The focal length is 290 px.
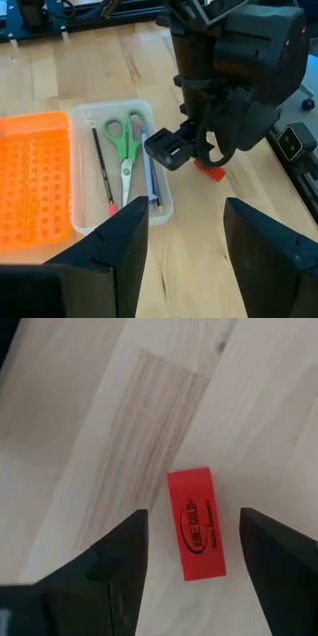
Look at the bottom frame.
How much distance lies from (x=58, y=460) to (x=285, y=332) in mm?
120

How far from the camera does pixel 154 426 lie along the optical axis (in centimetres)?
13.6

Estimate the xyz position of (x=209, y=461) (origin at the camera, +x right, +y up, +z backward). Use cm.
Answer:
(2.4, 0.7, -13.4)

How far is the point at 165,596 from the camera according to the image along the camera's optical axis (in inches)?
5.48

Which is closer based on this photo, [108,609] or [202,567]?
[108,609]

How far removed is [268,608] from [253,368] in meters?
0.099

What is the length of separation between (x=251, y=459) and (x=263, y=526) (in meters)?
0.049

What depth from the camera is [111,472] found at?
0.455ft

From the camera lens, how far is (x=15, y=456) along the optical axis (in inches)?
5.62

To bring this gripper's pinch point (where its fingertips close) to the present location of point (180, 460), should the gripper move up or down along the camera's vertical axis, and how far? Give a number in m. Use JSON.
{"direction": "up", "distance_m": 0.027}

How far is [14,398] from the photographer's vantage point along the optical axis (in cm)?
14.1

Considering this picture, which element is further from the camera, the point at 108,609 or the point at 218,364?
the point at 218,364

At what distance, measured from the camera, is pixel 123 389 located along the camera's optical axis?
136 mm

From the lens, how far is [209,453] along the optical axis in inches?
5.27

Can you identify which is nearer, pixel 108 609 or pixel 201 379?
pixel 108 609

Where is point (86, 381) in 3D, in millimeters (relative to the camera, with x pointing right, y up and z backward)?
(-34, 45, -138)

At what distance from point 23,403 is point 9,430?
0.015 metres

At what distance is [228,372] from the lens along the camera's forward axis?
0.131 m

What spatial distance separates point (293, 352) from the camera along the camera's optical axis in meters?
0.128

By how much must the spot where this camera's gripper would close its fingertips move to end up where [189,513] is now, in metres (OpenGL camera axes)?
(0.000, 0.003, -0.022)

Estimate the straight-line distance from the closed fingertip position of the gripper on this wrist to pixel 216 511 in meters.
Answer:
0.023

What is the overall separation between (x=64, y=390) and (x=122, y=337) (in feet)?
0.120

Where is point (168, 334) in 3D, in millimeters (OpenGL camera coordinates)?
(4, 65, -133)

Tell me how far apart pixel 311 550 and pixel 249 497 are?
2.38 inches

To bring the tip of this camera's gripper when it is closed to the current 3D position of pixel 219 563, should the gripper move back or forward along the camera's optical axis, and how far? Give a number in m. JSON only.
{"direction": "forward", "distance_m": 0.021}
